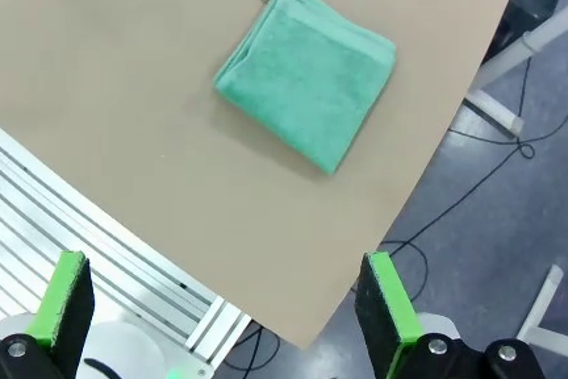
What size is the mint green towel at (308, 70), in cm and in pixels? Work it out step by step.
Real size ~ 16.9 cm
Edge pixels: (252, 30), (366, 112)
Size in the image = sqrt((366 - 252)**2 + (112 - 30)**2) = 140 px
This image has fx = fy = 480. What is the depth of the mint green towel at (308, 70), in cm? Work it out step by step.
Depth = focal length * real size / size in the image = 480 * 16.9 / 140 = 57.9 cm
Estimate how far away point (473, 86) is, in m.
1.377
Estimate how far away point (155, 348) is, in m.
0.618
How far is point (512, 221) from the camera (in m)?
1.394
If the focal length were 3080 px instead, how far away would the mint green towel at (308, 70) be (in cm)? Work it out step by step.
Depth = focal length * real size / size in the image = 3080 * 16.9 / 140 = 371.8 cm
